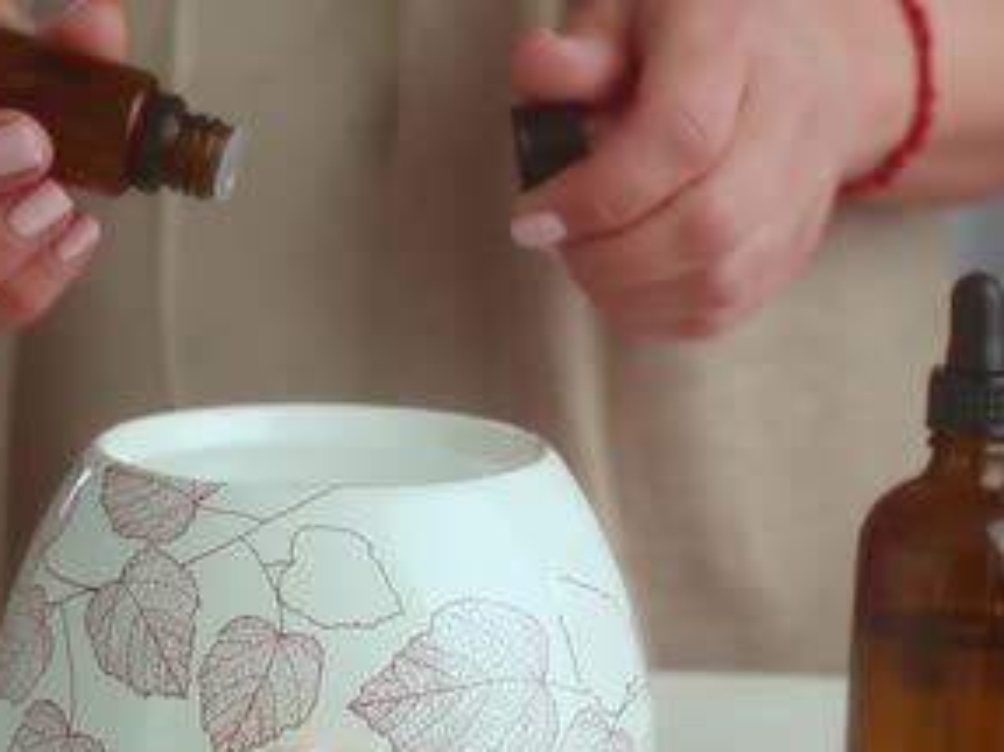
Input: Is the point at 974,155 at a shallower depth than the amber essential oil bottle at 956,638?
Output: no
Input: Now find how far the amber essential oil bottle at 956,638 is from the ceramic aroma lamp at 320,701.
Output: approximately 16.3cm
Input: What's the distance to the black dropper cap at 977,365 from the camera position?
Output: approximately 90.7cm
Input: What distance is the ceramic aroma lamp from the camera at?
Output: approximately 84.0cm
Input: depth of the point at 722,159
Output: approximately 105.7cm
